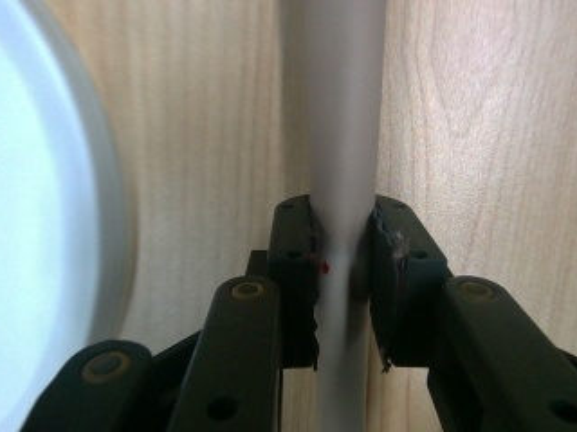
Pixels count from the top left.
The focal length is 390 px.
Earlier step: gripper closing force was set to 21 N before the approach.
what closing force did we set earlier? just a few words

21 N

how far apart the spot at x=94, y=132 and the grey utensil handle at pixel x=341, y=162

79mm

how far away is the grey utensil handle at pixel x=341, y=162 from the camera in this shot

84mm

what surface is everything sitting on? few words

light wood-grain surface

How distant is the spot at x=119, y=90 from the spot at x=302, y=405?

112mm

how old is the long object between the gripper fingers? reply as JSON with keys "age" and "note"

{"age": null, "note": "can't tell age from the photo"}

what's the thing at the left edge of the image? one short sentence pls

It's a pale, round-edged dish that looks like a plate or bowl, only partly in view.

